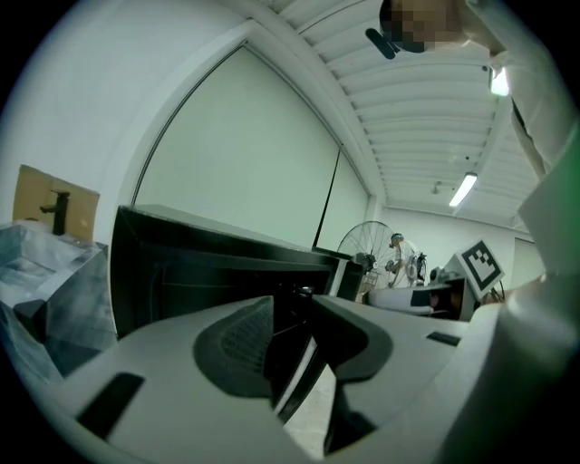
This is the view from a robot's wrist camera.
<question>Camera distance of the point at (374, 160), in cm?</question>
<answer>Approx. 214.2 cm</answer>
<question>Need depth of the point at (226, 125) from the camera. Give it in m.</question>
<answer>Approx. 0.752 m</answer>
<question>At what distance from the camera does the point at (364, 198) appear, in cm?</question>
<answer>Approx. 271.4 cm</answer>
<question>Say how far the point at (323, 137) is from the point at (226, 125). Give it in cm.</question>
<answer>Approx. 119.8 cm</answer>
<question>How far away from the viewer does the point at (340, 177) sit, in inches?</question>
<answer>Approx. 73.3 in</answer>
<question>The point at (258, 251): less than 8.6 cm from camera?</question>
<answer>No</answer>
